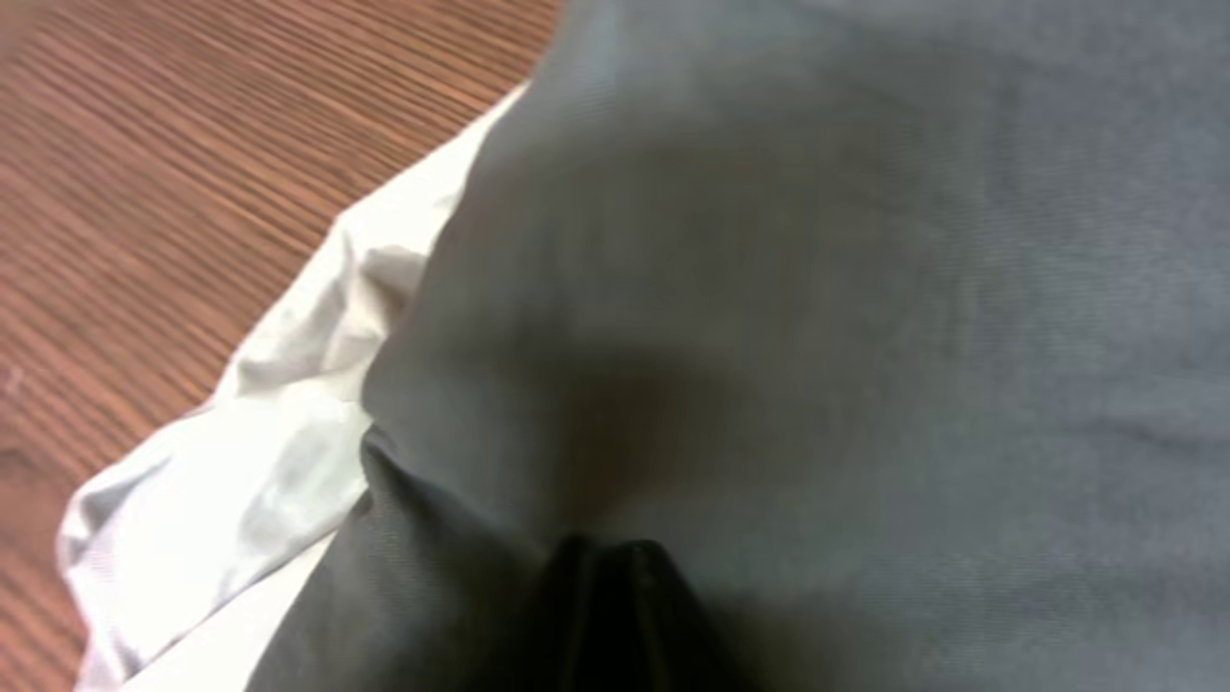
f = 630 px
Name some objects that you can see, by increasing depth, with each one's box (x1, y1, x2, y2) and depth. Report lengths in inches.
1. white cloth: [58, 92, 517, 692]; 4.6 in
2. gray cloth: [252, 0, 1230, 692]; 5.1 in

